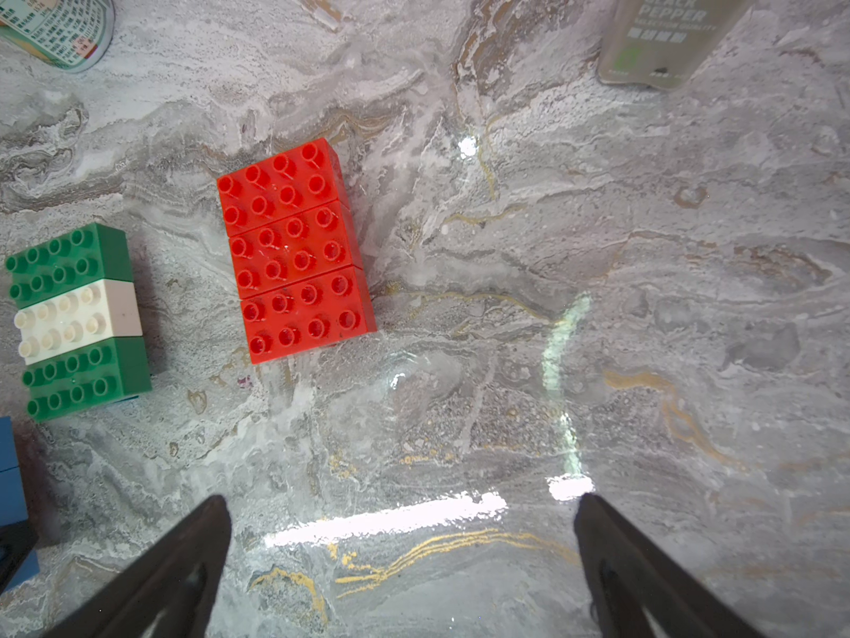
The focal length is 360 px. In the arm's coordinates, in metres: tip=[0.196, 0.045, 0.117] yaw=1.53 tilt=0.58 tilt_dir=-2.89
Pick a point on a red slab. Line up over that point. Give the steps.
Red slab: pixel (294, 251)
Going straight down, the gripper lands at: (437, 428)
Offset right in the image: about -0.070 m
Offset up in the image: about 0.086 m
Image right, in the arm's axes = (cos(yaw), sin(yaw)) = (cos(1.53), sin(1.53)) = (0.041, 0.999)
Image up, in the arm's axes = (-sin(yaw), cos(yaw)) = (-0.999, 0.041)
Move = offset right * image right + offset up * image up = -0.070 * (0.041, 0.999) + 0.086 * (-0.999, 0.041) = (-0.089, -0.066) m
New position = tip + move = (0.196, 0.045) + (-0.089, -0.066) = (0.107, -0.021) m
Distance to move = sqrt((-0.089)^2 + (-0.066)^2) = 0.111 m
Lined up before the move (within 0.02 m)? 0.111 >= 0.02, so no
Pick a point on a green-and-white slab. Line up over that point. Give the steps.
Green-and-white slab: pixel (79, 321)
Going straight down, the gripper lands at: (437, 428)
Offset right in the image: about -0.200 m
Offset up in the image: about 0.053 m
Image right, in the arm's axes = (cos(yaw), sin(yaw)) = (cos(1.53), sin(1.53)) = (0.041, 0.999)
Image up, in the arm's axes = (-sin(yaw), cos(yaw)) = (-0.999, 0.041)
Move = offset right * image right + offset up * image up = -0.200 * (0.041, 0.999) + 0.053 * (-0.999, 0.041) = (-0.061, -0.198) m
New position = tip + move = (0.196, 0.045) + (-0.061, -0.198) = (0.135, -0.153) m
Distance to move = sqrt((-0.061)^2 + (-0.198)^2) = 0.207 m
Lined up before the move (within 0.02 m)? 0.207 >= 0.02, so no
